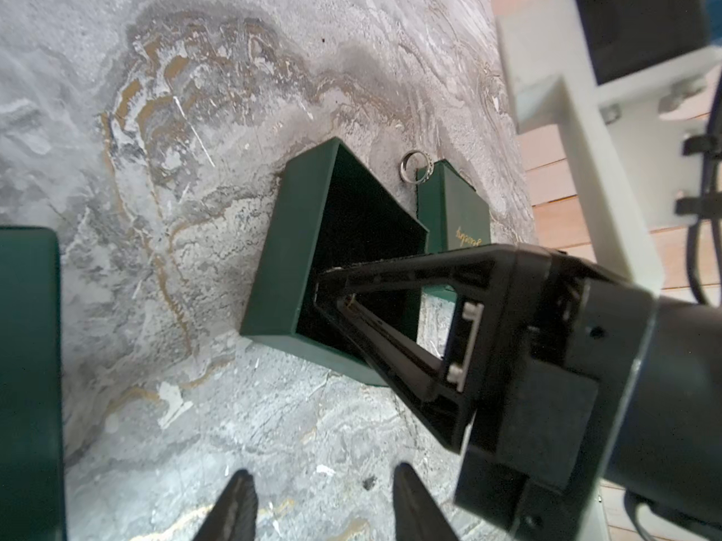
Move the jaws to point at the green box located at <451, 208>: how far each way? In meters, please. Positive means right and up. [0.09, 0.01]
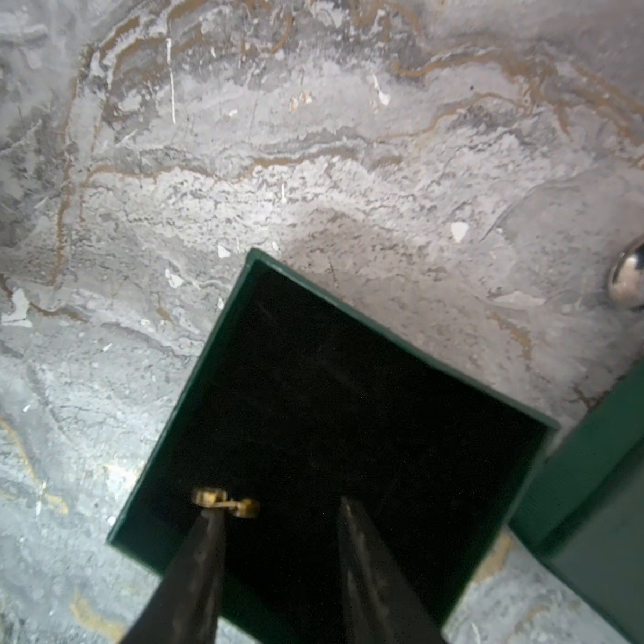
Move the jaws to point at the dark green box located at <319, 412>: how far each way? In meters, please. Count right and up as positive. [0.01, 0.01]
